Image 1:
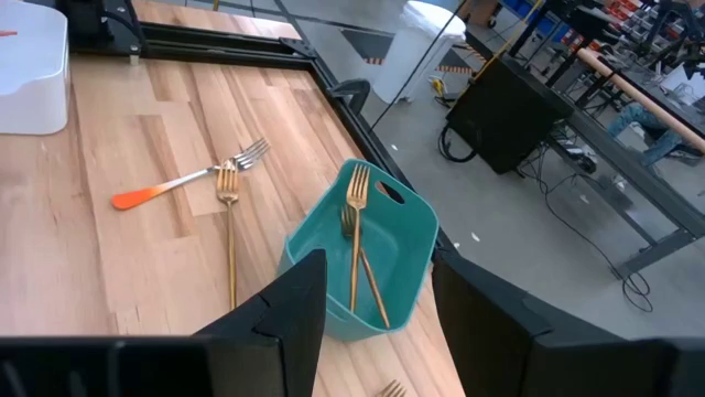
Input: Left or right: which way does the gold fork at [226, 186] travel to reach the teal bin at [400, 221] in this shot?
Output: right
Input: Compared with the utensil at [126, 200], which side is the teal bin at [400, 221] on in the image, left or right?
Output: right
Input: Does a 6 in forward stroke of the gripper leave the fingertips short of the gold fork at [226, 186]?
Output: yep
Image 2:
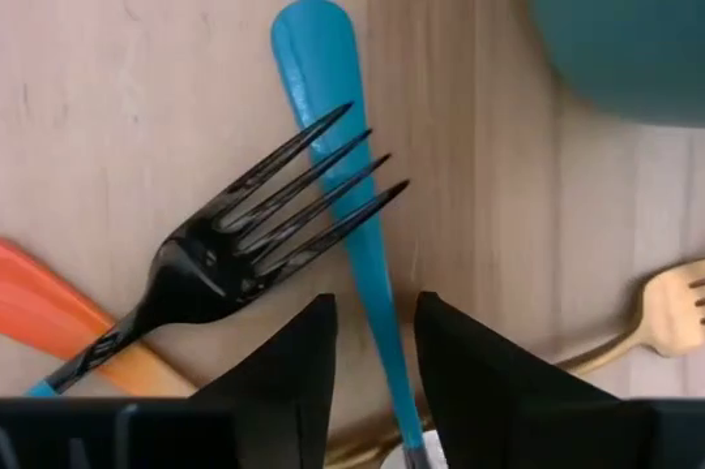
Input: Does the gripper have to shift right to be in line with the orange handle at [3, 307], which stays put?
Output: nope
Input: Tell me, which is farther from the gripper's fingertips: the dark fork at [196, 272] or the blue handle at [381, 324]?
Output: dark fork
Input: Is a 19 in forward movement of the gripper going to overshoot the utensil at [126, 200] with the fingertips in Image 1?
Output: yep
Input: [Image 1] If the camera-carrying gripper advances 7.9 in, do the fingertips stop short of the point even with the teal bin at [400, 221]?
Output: yep
